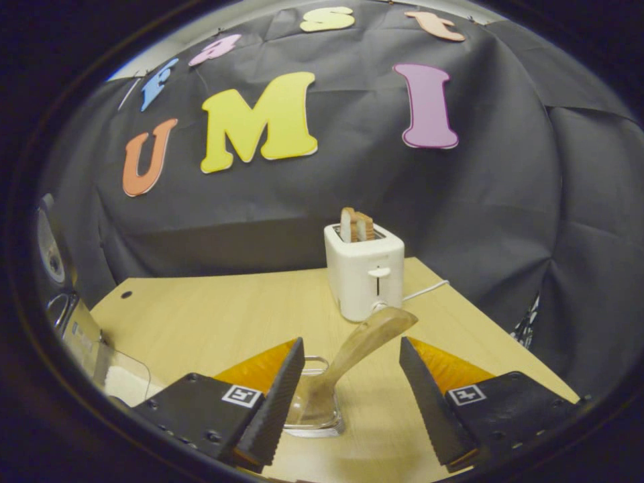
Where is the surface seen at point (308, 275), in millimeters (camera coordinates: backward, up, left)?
(-593, -102, 36)

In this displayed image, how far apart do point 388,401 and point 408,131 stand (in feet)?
2.037

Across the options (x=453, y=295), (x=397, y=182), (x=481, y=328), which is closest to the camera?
(x=481, y=328)

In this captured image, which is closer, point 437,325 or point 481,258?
point 437,325

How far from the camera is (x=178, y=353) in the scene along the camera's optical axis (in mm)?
294

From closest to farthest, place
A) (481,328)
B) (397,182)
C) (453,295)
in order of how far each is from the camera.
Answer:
(481,328), (453,295), (397,182)

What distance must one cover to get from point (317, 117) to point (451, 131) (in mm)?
346

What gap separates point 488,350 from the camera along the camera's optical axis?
0.239 m

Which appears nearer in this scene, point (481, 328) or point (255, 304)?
point (481, 328)

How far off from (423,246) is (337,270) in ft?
1.102

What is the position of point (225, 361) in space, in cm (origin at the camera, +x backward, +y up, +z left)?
(-28.5, -21.5, 16.8)

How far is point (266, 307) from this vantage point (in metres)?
0.451

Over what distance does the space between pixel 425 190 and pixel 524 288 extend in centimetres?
50.8

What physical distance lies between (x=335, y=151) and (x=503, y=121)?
50.8 cm

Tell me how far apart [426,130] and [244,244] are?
0.600 meters

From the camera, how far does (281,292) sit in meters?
0.510

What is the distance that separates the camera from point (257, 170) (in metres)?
0.541

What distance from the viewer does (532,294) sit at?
47.5 cm

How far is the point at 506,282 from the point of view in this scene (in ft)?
1.635

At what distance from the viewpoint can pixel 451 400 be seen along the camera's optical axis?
0.050 meters

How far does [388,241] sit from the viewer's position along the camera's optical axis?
0.364m

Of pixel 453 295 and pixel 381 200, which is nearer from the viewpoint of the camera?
pixel 453 295

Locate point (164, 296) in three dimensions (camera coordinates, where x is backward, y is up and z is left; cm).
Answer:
(-52.1, -16.8, 48.6)
